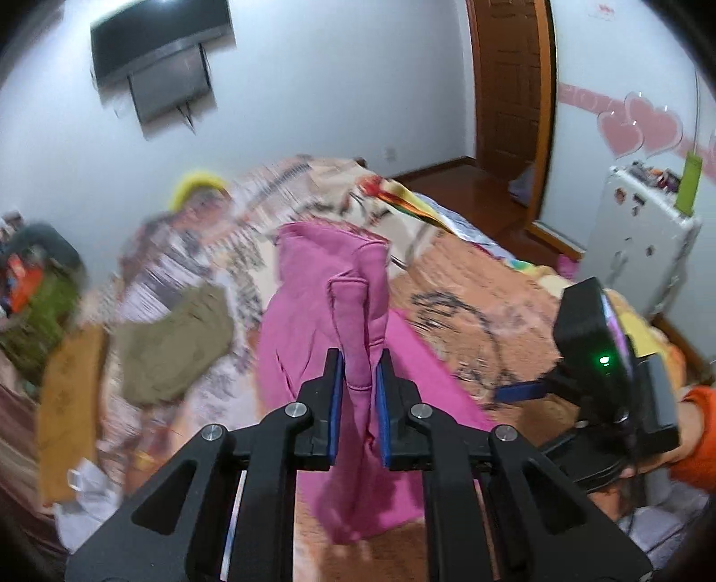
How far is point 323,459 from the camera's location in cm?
6.3

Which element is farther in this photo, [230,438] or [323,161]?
[323,161]

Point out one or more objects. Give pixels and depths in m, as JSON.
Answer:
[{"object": "folded olive-green garment", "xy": [179, 344], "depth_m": 0.390}]

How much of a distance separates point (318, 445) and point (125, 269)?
83.4 centimetres

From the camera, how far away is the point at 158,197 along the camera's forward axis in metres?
1.140

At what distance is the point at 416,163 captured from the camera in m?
1.977

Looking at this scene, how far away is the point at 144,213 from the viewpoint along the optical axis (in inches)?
44.55

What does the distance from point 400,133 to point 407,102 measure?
24.2 cm

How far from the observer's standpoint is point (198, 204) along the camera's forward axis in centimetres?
69.7

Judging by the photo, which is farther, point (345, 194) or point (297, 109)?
point (297, 109)

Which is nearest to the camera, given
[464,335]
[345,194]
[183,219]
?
[464,335]

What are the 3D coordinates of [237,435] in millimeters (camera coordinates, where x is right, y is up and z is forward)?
(-36, -43, 67)

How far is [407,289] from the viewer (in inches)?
17.20

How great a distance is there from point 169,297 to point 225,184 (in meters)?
1.036

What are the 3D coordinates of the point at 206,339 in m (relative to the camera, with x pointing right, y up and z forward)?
(-0.244, -0.080, 0.385)

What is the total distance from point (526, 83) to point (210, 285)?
7.198 feet

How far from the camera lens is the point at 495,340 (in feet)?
1.072

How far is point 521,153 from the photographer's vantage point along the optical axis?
165.5 cm
